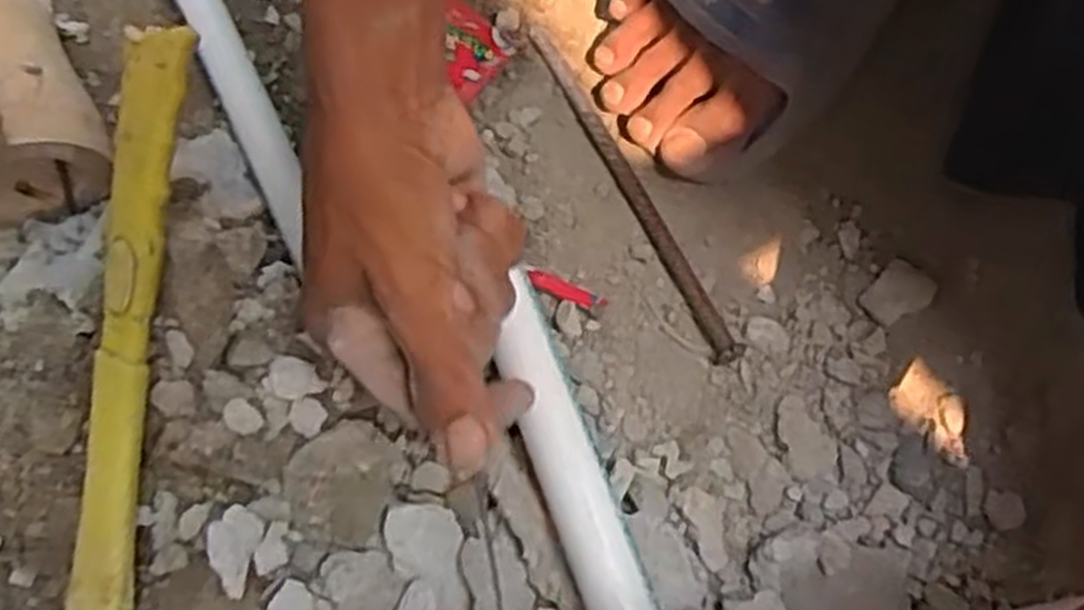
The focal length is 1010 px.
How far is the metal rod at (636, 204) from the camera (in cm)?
48.0
